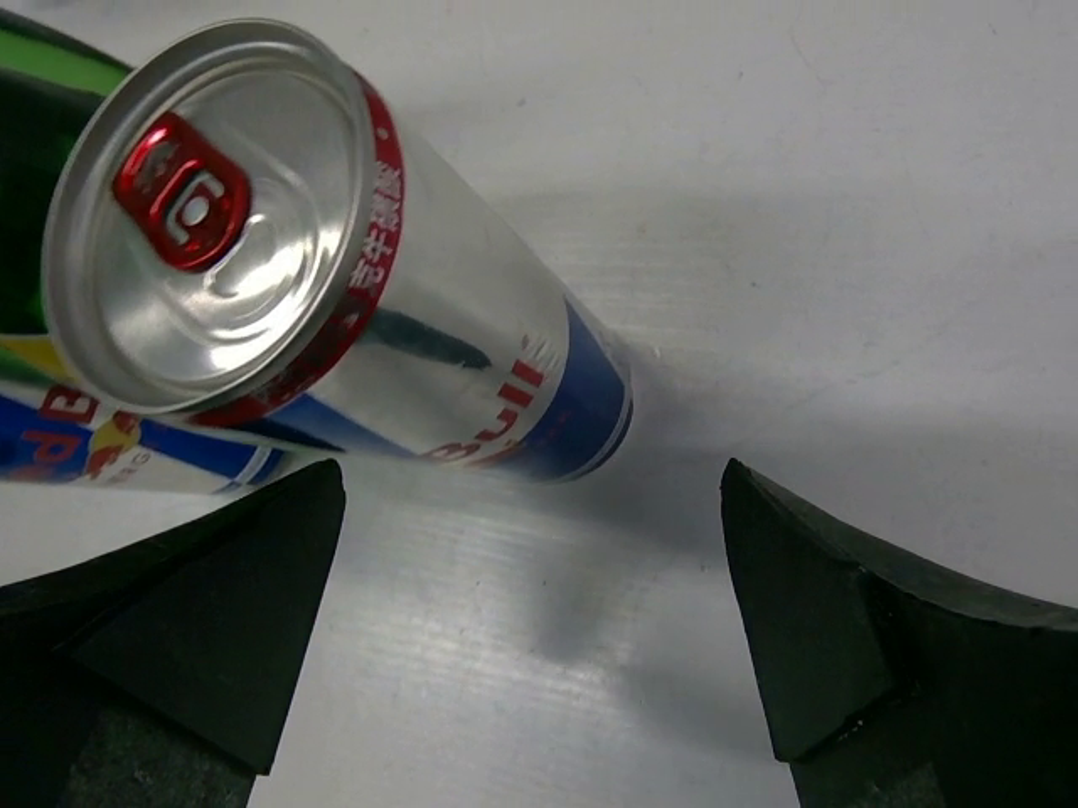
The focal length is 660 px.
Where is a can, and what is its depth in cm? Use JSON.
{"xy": [272, 261], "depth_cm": 7.7}
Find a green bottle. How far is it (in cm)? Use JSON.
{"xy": [36, 122], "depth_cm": 10.3}
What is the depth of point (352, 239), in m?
0.073
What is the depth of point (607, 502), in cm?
19.1
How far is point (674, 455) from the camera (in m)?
0.187
